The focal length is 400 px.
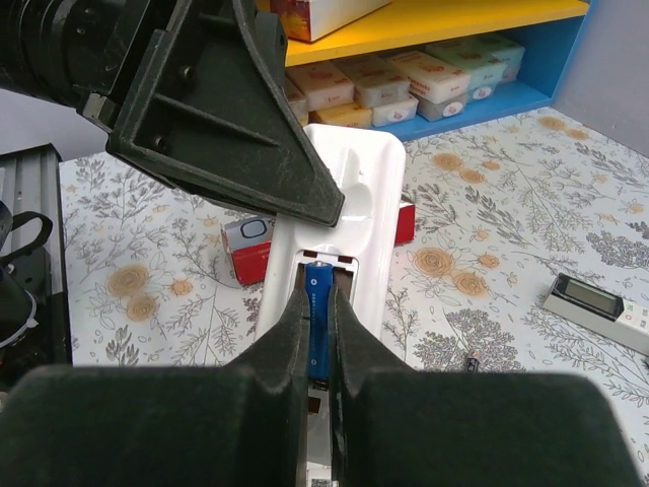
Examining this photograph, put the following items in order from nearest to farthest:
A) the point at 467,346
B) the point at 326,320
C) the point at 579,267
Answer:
1. the point at 326,320
2. the point at 467,346
3. the point at 579,267

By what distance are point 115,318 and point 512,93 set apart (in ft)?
2.094

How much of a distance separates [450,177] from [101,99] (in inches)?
16.98

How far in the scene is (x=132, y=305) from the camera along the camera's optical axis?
1.206ft

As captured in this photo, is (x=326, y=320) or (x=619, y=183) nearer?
(x=326, y=320)

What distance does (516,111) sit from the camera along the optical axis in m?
0.606

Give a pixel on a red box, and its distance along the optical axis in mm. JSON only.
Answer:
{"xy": [251, 250], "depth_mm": 356}

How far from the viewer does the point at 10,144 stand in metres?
0.530

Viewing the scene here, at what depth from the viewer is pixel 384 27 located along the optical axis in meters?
0.462

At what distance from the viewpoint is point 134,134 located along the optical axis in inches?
5.57

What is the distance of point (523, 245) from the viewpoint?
1.361ft

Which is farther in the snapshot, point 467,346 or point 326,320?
point 467,346

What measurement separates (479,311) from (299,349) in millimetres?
303

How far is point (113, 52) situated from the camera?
148mm

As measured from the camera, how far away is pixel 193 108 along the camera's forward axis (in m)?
0.147

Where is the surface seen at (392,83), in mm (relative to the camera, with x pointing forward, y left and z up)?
(535, -92, 221)

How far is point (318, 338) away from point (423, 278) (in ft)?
0.864

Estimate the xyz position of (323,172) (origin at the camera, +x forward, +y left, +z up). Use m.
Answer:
(0.149, 0.000, 0.028)
